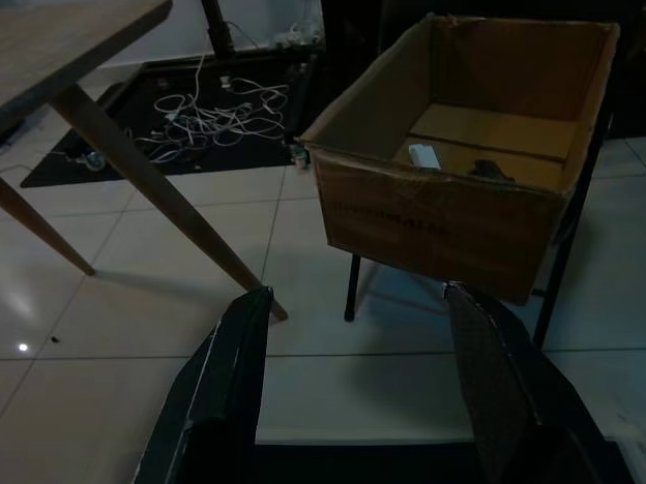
Input: Find the depth of point [185, 127]. Roughly is fine.
Output: 168 cm
Input: Can you tell if point [519, 366] is closer to the camera than point [514, 279]? Write 1 for yes and 0 for no.
Output: 1
Input: what is distance of point [75, 467] to the camera
Roughly is fine.
Output: 84 cm
Input: Which has the larger depth value, point [476, 323] or point [458, 211]?
Output: point [458, 211]
Input: I'd like to know the distance between point [75, 467] and point [519, 366]. Roughly is fine.
Output: 102 cm
Input: the depth at point [569, 195]? Roughly is fine.
Output: 39 cm
